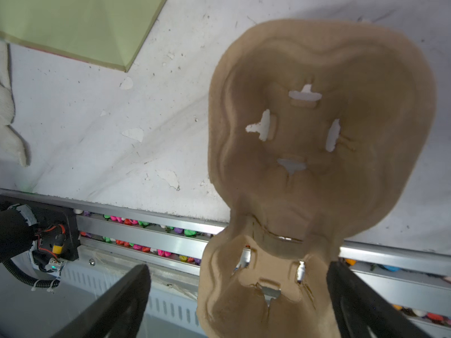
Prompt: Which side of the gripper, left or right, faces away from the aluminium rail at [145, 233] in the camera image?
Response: Right

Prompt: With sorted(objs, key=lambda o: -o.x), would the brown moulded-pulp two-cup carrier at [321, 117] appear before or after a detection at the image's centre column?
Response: Before

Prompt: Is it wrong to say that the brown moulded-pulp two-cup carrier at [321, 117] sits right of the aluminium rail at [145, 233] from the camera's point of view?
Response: No

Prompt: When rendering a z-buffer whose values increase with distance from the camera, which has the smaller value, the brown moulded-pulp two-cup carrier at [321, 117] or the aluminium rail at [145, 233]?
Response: The brown moulded-pulp two-cup carrier

